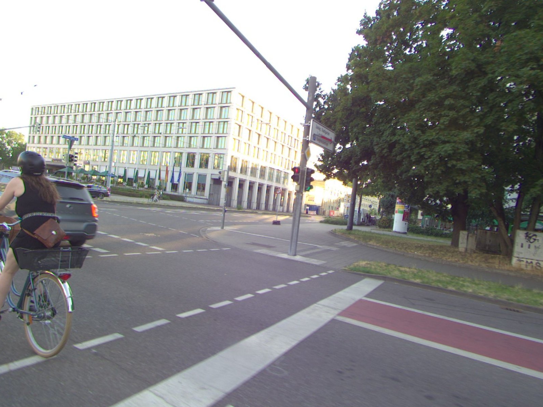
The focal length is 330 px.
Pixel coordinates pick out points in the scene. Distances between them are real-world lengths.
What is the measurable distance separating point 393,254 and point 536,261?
5.34 meters

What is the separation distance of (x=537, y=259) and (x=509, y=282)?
3022 millimetres

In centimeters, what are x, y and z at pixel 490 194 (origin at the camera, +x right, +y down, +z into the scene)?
(928, -37, 1449)

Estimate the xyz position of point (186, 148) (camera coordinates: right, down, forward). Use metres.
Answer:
(-18.26, -11.31, 71.73)

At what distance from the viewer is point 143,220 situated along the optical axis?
1752 cm

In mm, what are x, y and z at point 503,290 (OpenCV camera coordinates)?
(6706, 2419, 9805)

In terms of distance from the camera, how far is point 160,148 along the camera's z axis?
249 feet

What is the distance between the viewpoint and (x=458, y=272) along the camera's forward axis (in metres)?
12.7

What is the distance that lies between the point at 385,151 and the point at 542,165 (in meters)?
6.50

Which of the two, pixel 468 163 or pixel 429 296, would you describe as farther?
pixel 468 163

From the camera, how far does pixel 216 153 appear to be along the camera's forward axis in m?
67.6

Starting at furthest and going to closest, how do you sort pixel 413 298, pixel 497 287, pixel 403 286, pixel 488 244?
1. pixel 488 244
2. pixel 497 287
3. pixel 403 286
4. pixel 413 298

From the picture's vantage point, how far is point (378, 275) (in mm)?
10029

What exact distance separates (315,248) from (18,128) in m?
29.0

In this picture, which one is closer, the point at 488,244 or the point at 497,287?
the point at 497,287

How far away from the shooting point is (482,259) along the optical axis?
602 inches

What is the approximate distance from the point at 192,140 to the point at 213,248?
2496 inches

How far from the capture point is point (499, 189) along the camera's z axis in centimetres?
1398

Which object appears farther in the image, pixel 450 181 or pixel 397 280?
pixel 450 181

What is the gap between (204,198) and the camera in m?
68.4

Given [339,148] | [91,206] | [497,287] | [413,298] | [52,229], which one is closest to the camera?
[52,229]

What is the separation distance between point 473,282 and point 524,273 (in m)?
4.22

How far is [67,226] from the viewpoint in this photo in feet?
10.1
